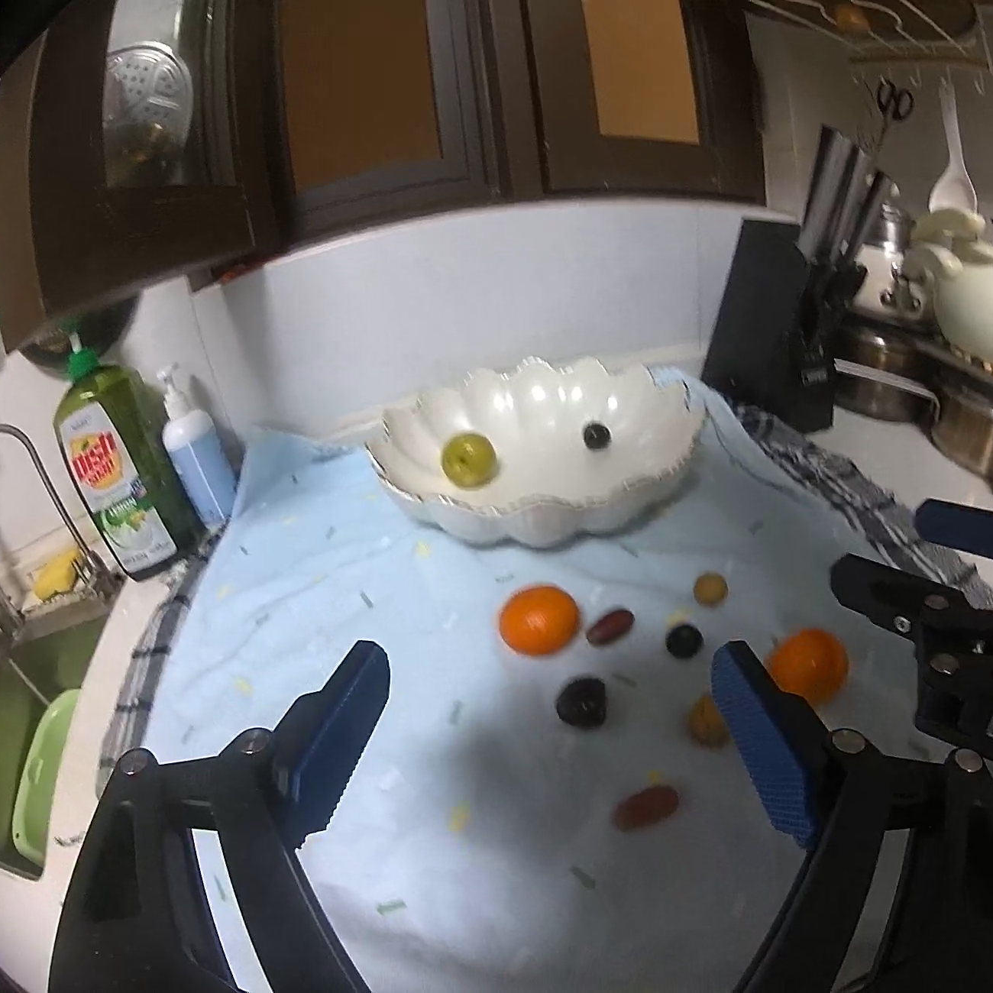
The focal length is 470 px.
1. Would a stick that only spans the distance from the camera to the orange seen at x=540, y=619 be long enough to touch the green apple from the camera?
No.
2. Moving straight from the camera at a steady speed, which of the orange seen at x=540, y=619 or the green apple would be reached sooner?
The orange.
